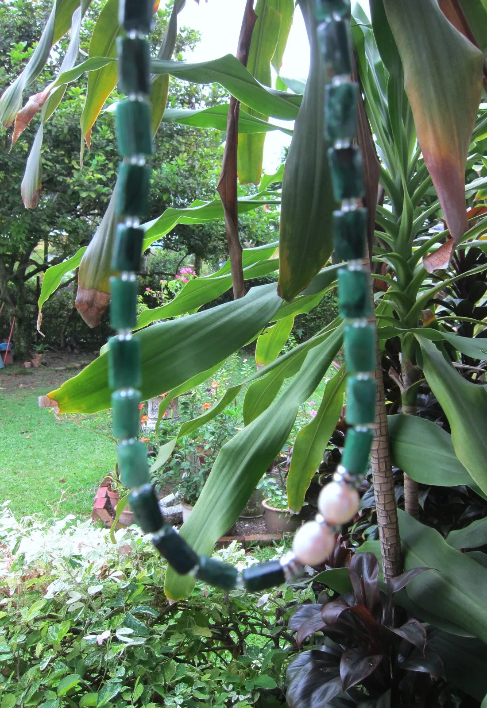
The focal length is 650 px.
So is the long green leaf seen at (245, 466) further from the camera than 51 centimeters, would you say? Return a boolean. -> True
What's the camera's distance to pixel (207, 338)? -> 86.3 centimeters
Range to pixel (330, 516)? -> 53.7 centimeters
Measure how far the long green leaf seen at (245, 466) and pixel (207, 338) are from each other. -> 18.4 centimeters
Which object has the greater depth, pixel (448, 520) or pixel (444, 376)? -> Pixel (448, 520)
From pixel (448, 520), how far is pixel (330, 516)? -> 68.9 centimeters
